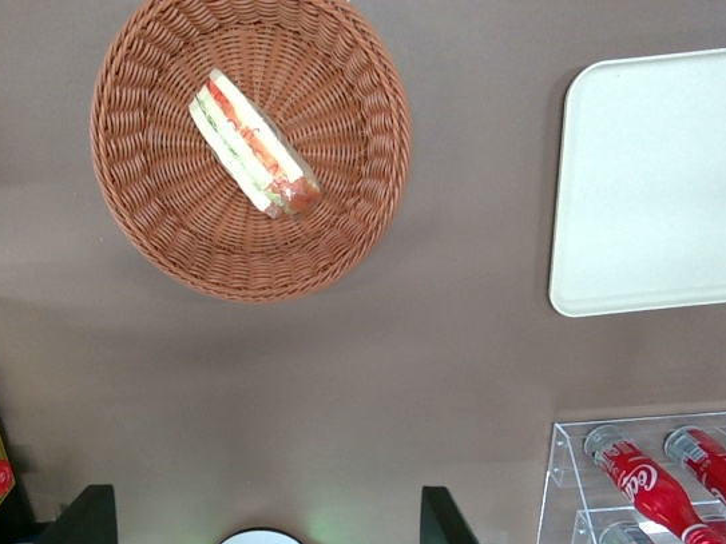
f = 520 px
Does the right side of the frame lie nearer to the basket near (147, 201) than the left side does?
no
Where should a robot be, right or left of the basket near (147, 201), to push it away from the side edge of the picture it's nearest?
left
